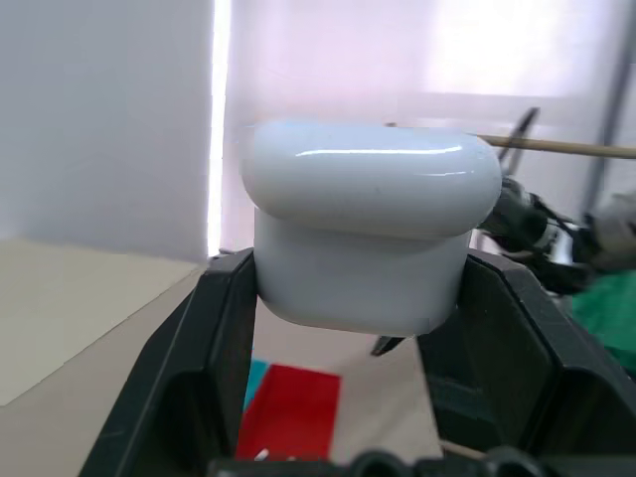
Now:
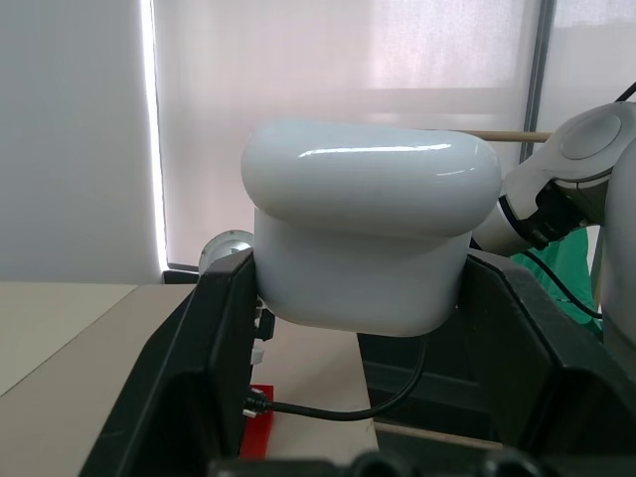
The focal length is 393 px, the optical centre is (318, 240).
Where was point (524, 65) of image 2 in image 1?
[604, 75]
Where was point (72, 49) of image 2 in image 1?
[152, 39]
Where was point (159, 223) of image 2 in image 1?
[214, 211]
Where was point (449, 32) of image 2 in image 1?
[525, 38]
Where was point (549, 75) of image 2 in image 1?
[632, 86]
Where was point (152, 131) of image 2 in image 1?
[217, 122]
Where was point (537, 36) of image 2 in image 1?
[622, 45]
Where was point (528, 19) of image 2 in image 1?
[614, 26]
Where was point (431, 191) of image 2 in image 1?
moved
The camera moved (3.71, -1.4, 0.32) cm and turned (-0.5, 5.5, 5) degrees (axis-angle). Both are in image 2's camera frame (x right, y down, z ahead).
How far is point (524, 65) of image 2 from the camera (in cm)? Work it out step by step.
In image 1: (604, 75)
Lens distortion: too large to triangulate
Depth ≈ 95.9 cm
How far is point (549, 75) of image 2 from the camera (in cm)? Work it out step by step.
In image 1: (632, 86)
Lens distortion: too large to triangulate
Depth ≈ 95.4 cm
